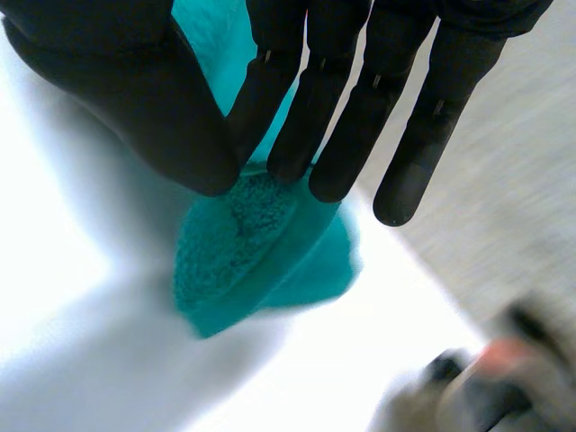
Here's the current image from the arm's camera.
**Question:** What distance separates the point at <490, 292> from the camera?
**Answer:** 54.5 cm

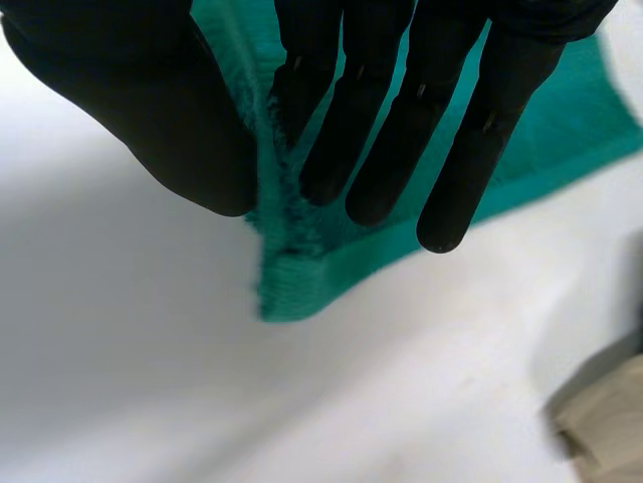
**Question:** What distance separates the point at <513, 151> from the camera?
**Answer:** 25.7 cm

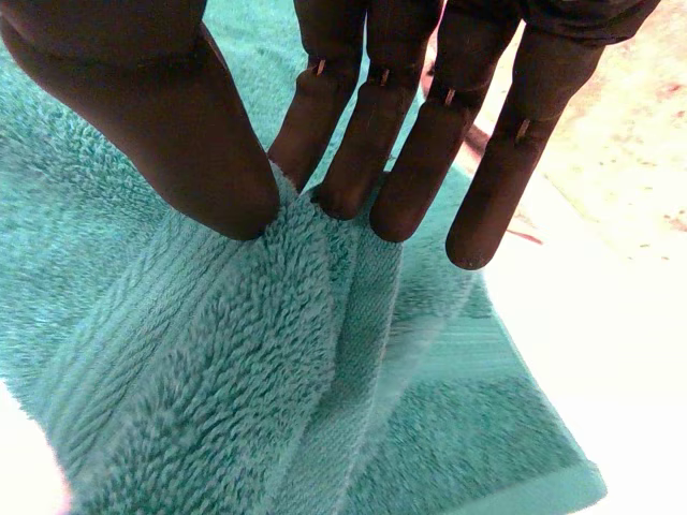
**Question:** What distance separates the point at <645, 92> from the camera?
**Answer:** 45.7 cm

